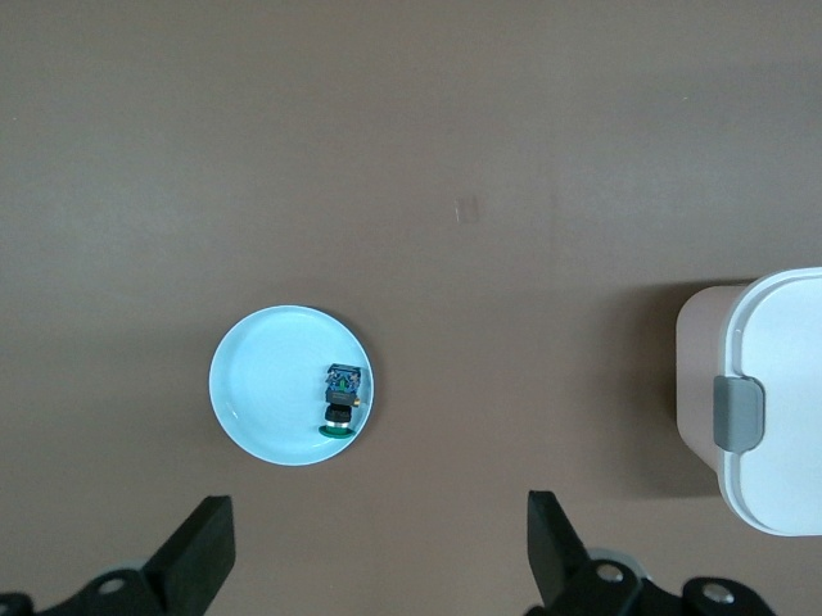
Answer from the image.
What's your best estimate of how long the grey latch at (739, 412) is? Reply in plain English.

Looks like 6.8 cm.

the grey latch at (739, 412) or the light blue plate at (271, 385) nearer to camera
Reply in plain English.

It's the grey latch.

